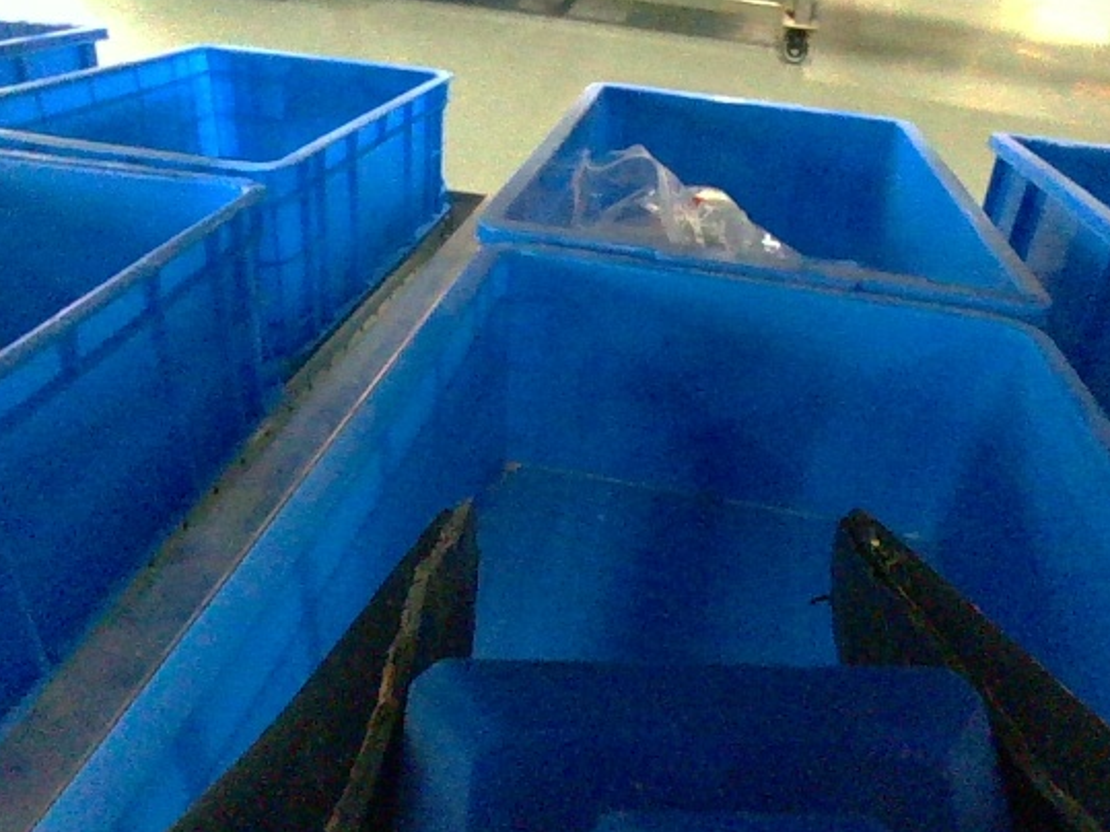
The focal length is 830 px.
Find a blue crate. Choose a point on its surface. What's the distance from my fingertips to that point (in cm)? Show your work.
Where the fingertips would meet: pixel (655, 544), depth ~ 10.0 cm
Blue crate: pixel (855, 192), depth ~ 90.4 cm
Forward = object depth - fingertip depth = 90.4 - 10.0 = 80.4 cm
Right of the fingertips ~ 28.8 cm
Down from the fingertips ~ -20.2 cm
Distance = sqrt(forward**2 + right**2 + down**2) = sqrt(80.4**2 + 28.8**2 + (-20.2)**2) = 87.8 cm
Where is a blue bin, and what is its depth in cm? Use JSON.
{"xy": [85, 377], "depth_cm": 40.0}
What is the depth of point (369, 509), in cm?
32.2
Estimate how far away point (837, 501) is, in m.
0.533
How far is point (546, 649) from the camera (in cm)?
44.1
